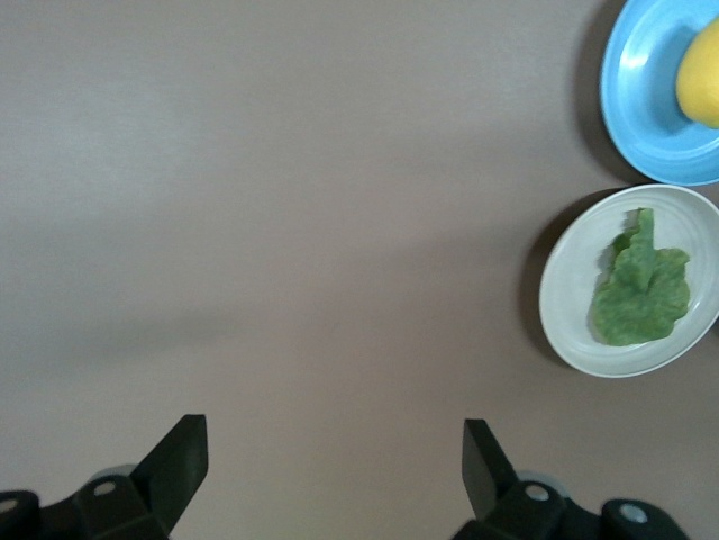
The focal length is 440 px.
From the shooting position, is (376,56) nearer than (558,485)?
Yes

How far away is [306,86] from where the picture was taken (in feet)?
1.20

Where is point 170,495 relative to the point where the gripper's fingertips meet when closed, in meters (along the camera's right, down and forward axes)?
(-0.044, 0.000, -0.043)

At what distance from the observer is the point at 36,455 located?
447 millimetres

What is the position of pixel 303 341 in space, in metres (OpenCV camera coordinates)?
(-0.059, 0.066, 0.436)

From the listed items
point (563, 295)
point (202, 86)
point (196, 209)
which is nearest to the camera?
point (202, 86)

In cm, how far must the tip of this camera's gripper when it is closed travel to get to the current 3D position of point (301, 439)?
33.1

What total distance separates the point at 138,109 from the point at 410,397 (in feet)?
1.23

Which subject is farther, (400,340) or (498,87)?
(400,340)

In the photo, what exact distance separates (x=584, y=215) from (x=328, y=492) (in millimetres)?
398

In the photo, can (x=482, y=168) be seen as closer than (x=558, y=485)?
Yes

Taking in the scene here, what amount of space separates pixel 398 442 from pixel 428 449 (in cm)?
3.7

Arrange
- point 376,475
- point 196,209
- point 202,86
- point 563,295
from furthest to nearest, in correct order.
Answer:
point 376,475, point 563,295, point 196,209, point 202,86

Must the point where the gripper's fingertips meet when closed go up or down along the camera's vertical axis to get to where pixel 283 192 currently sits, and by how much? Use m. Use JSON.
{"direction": "up", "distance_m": 0.136}

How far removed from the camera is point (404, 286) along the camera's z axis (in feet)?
1.40

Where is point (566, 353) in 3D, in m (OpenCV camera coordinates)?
(0.208, 0.080, 0.442)

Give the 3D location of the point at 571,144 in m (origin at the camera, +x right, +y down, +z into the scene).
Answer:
(0.193, -0.121, 0.401)

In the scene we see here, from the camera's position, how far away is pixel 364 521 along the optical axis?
20.06 inches

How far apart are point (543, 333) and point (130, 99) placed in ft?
1.46

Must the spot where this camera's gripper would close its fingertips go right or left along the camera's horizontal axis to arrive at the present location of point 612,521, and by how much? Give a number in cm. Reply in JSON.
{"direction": "right", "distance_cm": 6.5}

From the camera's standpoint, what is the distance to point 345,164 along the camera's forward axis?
388mm

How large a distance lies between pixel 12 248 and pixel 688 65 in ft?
1.99

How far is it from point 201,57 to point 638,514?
0.40m

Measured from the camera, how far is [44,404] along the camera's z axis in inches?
17.00

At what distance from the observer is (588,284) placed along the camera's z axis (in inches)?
17.30

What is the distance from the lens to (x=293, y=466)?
479mm

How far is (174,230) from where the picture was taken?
15.42 inches
